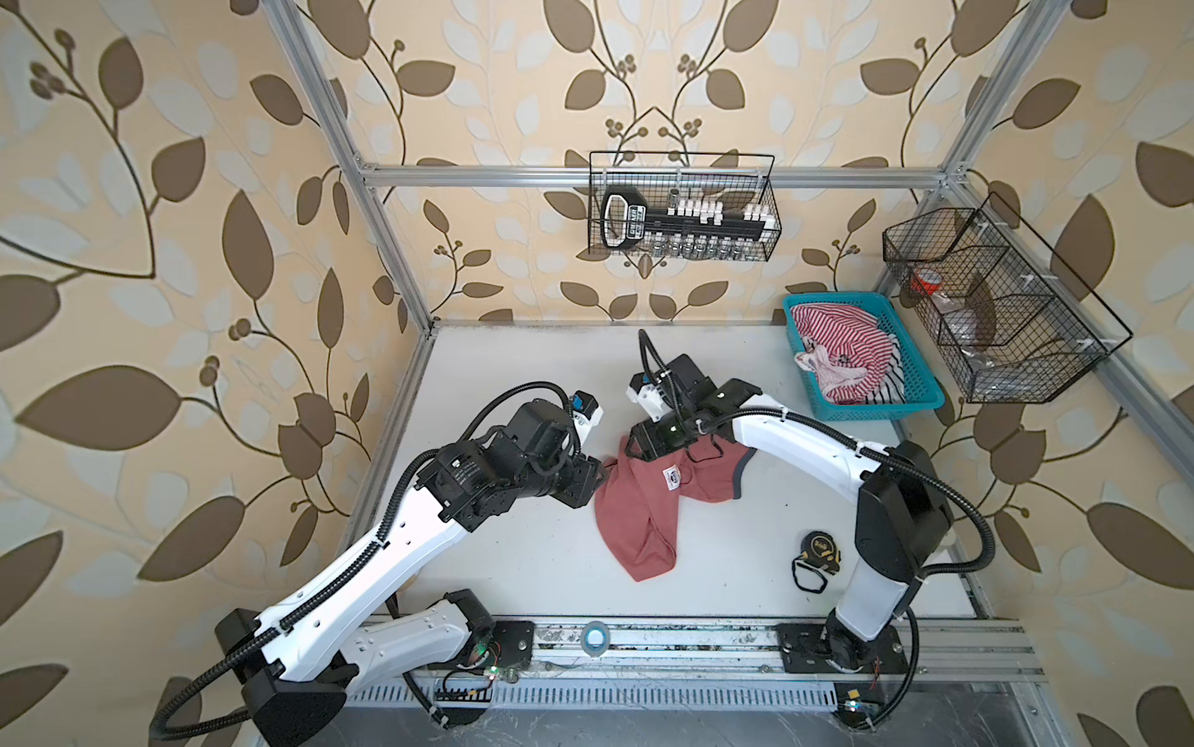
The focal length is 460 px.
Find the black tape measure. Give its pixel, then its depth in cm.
(805, 563), 83.5 cm
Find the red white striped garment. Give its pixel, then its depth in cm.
(853, 338), 106.5 cm
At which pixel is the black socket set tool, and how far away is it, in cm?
(683, 228), 86.3 cm
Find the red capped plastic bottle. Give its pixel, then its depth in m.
(971, 328), 0.803 m
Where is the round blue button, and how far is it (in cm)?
(595, 637), 76.5 cm
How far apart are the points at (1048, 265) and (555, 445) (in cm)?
83.0
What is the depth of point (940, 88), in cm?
81.9
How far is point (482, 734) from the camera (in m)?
0.69
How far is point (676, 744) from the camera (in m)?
0.68
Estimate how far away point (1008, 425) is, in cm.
78.7
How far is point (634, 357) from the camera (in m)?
0.76
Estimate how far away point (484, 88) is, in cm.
82.5
